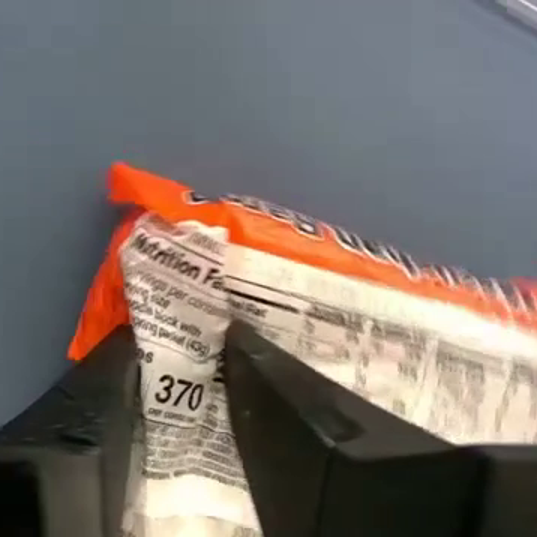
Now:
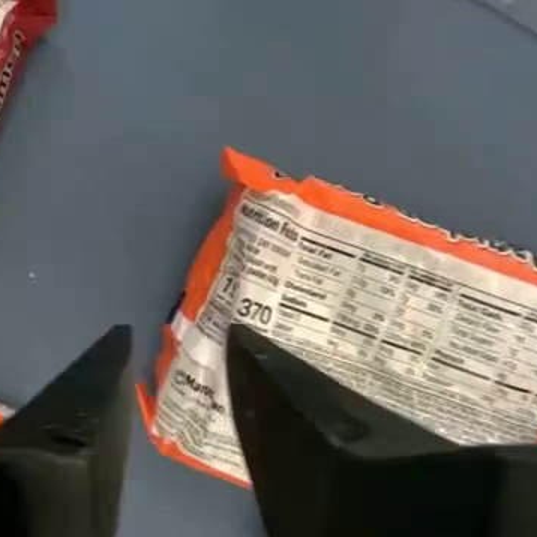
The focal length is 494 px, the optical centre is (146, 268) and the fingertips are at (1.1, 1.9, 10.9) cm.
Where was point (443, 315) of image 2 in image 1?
[419, 384]
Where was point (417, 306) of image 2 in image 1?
[386, 374]
